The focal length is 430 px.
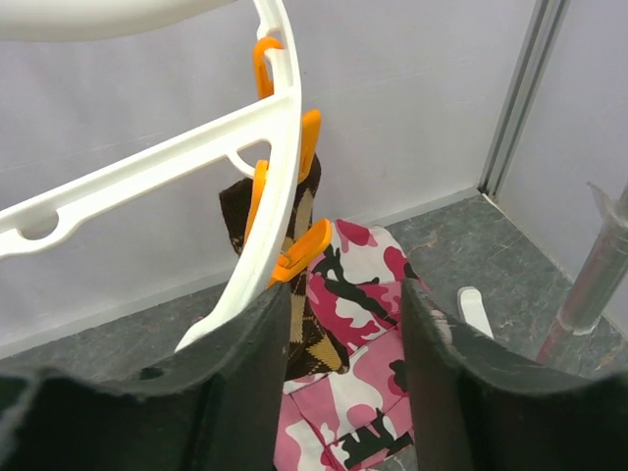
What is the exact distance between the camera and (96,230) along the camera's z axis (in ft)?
1.73

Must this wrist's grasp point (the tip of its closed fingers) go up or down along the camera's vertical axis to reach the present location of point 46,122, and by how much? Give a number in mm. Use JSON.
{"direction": "up", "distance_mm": 128}

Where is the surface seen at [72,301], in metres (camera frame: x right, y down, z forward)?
(-0.318, 0.088, 0.587)

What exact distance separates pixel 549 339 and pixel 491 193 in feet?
1.61

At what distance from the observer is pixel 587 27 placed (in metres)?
0.49

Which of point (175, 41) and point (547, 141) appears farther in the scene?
point (547, 141)

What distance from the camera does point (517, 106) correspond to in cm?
61.7

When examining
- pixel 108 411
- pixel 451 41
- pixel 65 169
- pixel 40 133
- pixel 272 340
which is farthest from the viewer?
pixel 451 41

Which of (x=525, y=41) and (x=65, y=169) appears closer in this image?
(x=65, y=169)

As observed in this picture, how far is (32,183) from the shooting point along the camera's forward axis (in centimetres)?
46.3

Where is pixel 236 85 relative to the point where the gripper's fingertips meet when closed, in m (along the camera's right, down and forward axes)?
(-0.093, -0.181, 0.319)

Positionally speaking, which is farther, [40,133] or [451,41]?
[451,41]

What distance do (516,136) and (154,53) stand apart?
0.53 metres

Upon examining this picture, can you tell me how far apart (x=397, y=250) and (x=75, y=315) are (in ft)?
1.47

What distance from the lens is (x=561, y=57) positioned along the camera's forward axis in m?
0.54

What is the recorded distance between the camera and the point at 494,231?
658 mm

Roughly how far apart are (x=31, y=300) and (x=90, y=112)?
0.28 m

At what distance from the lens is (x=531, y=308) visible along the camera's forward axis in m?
0.56

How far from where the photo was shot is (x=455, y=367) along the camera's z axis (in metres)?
0.07

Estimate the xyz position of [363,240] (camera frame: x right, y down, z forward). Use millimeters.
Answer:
(71, 8, 595)

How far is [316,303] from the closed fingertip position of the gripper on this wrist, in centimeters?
40.8

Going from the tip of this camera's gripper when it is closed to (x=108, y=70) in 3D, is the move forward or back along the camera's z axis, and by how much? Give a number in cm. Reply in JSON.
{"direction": "forward", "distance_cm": 26.6}

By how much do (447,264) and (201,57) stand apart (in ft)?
1.40

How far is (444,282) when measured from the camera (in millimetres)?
601

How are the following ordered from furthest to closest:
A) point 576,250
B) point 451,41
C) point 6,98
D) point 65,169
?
point 576,250
point 451,41
point 65,169
point 6,98

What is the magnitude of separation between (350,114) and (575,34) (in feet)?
0.99

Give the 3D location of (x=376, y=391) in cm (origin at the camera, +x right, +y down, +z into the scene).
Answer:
(7.1, 17.5, 47.1)
